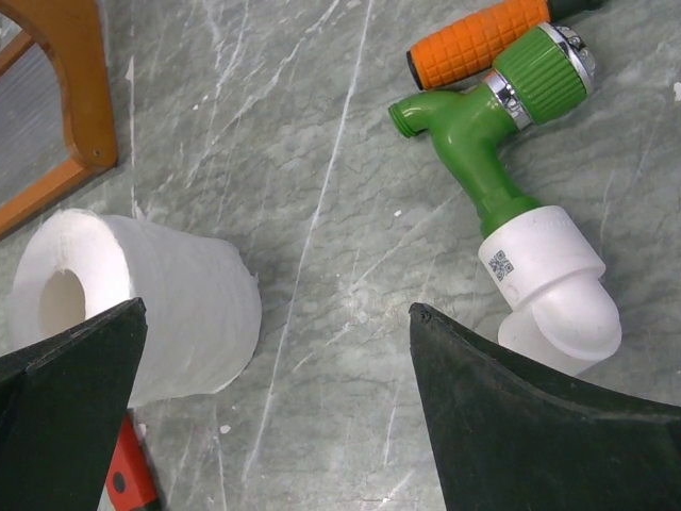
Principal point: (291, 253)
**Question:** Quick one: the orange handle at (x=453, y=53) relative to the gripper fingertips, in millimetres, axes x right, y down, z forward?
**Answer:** [84, -115, 72]

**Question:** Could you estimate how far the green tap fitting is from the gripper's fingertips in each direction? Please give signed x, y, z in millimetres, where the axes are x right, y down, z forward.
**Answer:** [108, -90, 42]

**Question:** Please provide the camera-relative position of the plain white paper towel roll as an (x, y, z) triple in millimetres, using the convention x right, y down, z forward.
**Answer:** [-91, 4, 218]

